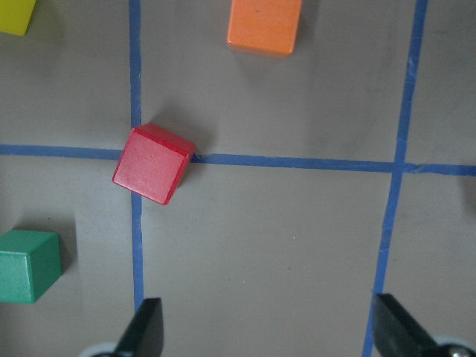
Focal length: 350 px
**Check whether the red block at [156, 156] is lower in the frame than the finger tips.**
No.

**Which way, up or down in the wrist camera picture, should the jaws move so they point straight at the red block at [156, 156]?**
Shift up.

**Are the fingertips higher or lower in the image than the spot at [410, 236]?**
In the image, the fingertips appear lower than the spot at [410, 236].

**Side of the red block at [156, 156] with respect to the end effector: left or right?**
For the red block at [156, 156], it's left.

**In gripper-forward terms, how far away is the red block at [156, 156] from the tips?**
12.2 centimeters in the pointing direction.

